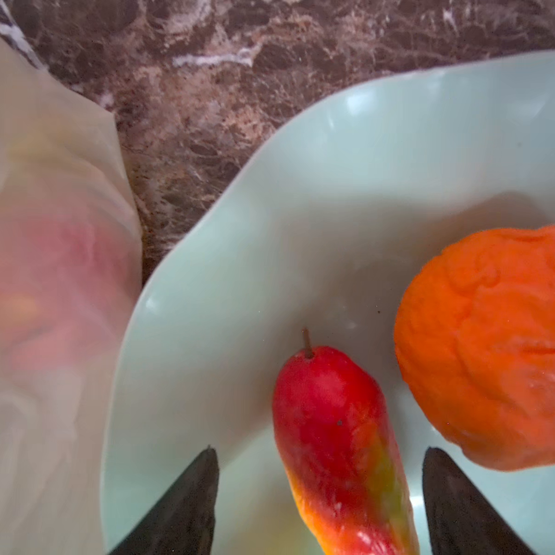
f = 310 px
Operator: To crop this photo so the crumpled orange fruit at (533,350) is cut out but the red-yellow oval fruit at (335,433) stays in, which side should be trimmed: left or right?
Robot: right
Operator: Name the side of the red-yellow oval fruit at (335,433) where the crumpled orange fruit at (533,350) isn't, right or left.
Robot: left
